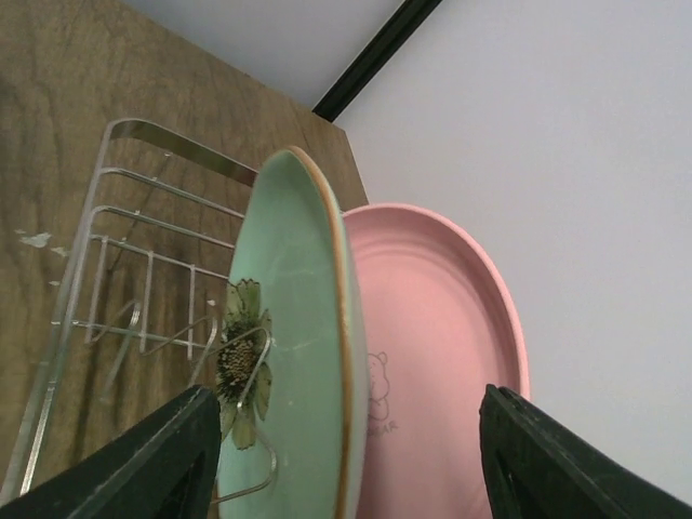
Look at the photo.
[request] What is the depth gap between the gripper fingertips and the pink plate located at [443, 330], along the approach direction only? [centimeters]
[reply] 10.7
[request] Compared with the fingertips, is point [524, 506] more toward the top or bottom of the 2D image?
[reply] bottom
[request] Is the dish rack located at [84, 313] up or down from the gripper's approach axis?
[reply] down
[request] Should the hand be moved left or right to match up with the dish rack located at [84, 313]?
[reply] left
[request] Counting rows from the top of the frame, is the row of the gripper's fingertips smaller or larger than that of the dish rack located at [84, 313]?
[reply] larger
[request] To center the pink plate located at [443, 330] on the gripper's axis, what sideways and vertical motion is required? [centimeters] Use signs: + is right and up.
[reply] [4.7, -5.1]
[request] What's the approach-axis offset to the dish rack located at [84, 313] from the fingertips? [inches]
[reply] 5.9
